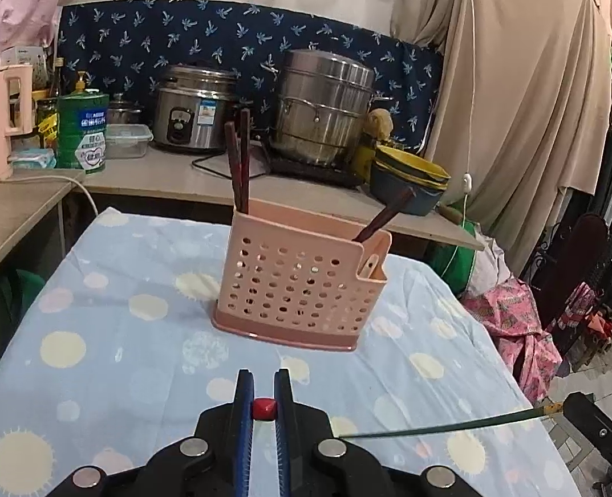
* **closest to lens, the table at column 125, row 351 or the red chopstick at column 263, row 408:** the red chopstick
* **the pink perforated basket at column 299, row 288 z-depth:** 0.378 metres
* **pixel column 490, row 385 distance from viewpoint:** 0.437 metres
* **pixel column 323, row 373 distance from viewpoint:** 0.378 metres
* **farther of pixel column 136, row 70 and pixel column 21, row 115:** pixel column 136, row 70
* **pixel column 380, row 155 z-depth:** 0.959 metres
